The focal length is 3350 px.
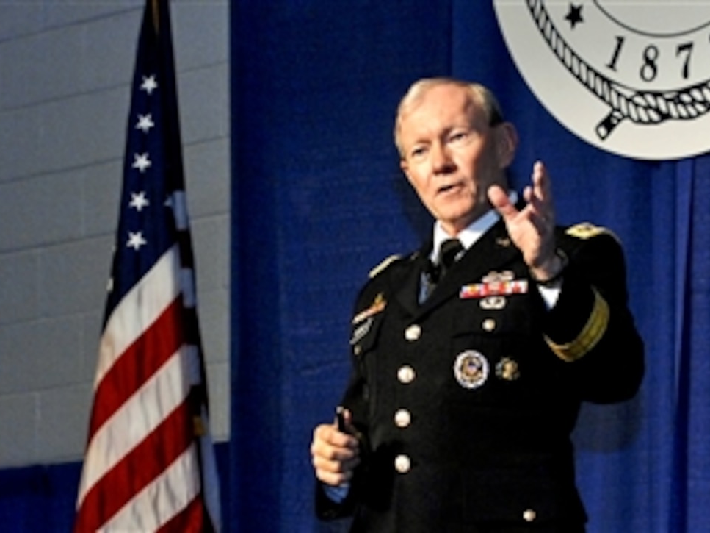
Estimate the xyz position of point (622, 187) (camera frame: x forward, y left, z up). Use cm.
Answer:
(594, -48, 14)

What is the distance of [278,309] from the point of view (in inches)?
266

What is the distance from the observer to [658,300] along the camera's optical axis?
19.1ft

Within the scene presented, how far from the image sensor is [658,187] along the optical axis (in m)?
5.88

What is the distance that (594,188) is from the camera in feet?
19.8

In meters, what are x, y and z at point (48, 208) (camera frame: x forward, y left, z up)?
(8.19, 0.75, 0.14)

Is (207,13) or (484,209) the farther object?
(207,13)

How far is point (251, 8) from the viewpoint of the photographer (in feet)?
22.9

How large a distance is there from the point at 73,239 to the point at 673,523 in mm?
2782

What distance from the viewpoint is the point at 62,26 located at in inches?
329

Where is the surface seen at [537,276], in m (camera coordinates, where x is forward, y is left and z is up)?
(4.16, -0.23, -0.01)

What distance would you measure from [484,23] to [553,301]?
7.05ft

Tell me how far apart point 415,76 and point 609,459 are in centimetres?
112

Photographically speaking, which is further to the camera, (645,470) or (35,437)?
(35,437)

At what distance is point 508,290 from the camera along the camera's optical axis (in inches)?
177

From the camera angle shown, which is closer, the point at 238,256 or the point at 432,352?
the point at 432,352

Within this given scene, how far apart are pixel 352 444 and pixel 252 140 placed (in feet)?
8.38

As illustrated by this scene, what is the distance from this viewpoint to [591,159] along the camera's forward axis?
6.06 meters

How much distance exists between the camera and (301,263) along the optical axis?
6750 millimetres

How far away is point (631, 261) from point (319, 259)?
985 millimetres

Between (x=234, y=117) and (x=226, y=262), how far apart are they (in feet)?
2.25

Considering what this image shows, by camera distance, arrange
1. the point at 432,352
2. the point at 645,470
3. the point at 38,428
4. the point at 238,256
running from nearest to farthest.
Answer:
the point at 432,352 → the point at 645,470 → the point at 238,256 → the point at 38,428

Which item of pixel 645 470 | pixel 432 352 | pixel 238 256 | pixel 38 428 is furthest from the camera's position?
pixel 38 428
